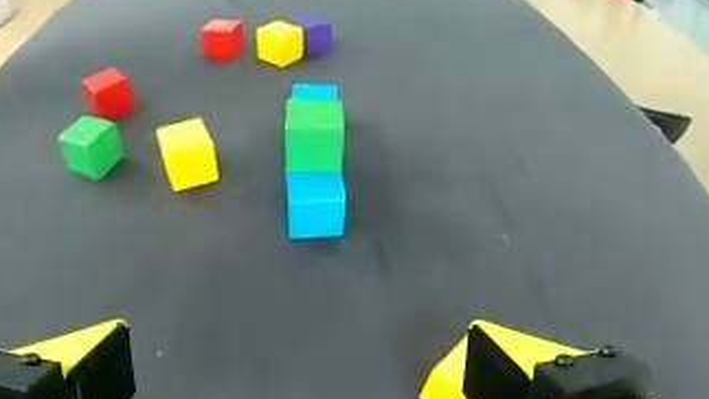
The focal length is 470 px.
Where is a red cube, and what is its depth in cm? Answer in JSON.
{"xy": [108, 88], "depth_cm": 33.0}
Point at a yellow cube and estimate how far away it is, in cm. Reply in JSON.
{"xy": [185, 143], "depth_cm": 27.0}
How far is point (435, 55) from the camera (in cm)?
43.9
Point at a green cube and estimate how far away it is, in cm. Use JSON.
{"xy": [93, 147], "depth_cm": 27.5}
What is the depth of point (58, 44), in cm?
47.2
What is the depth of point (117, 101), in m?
0.340
